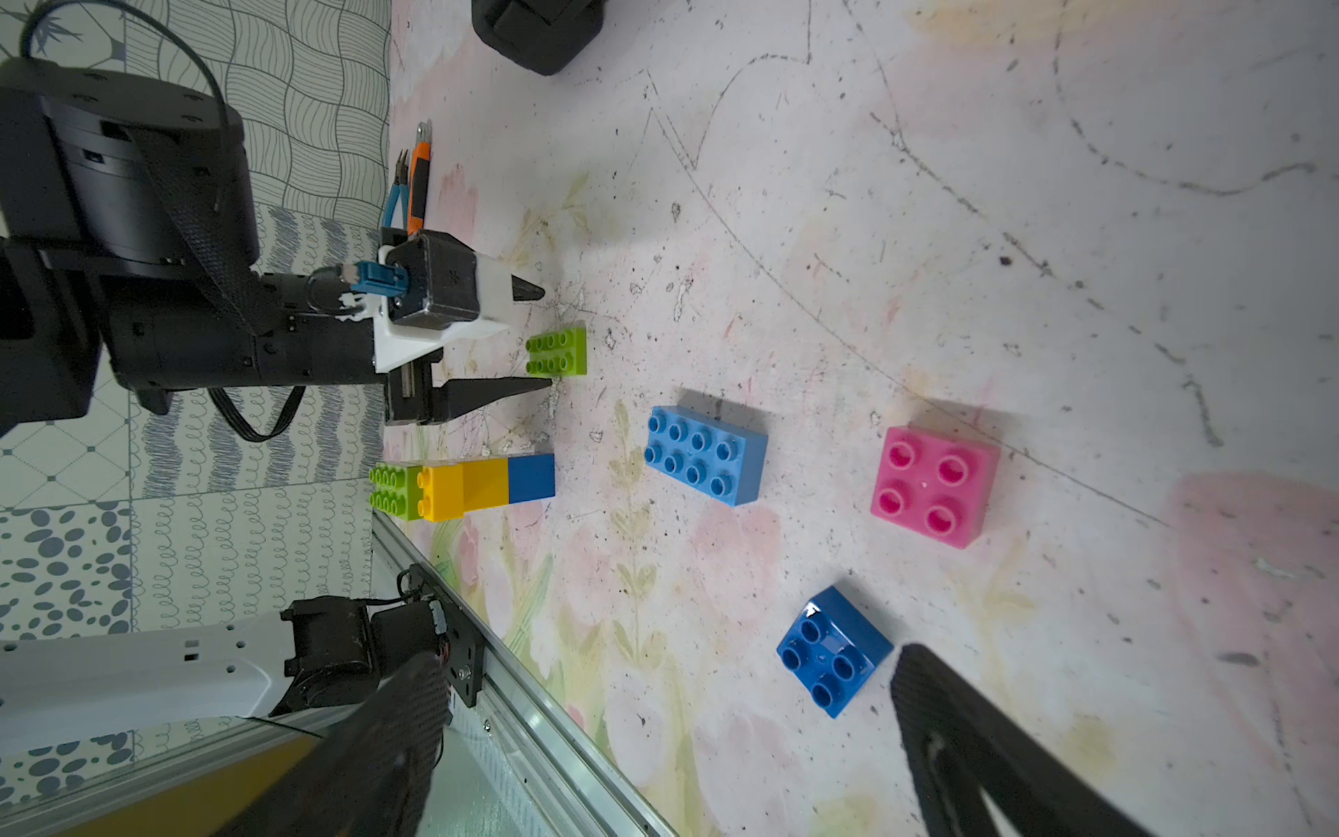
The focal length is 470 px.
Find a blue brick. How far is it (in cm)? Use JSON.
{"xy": [834, 649], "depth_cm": 18.7}
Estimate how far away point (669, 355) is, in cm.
27.7
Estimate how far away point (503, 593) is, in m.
0.43
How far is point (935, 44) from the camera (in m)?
0.17
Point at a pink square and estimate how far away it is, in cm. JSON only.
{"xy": [936, 475], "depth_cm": 15.6}
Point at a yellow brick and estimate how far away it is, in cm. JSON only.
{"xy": [439, 478], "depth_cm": 29.2}
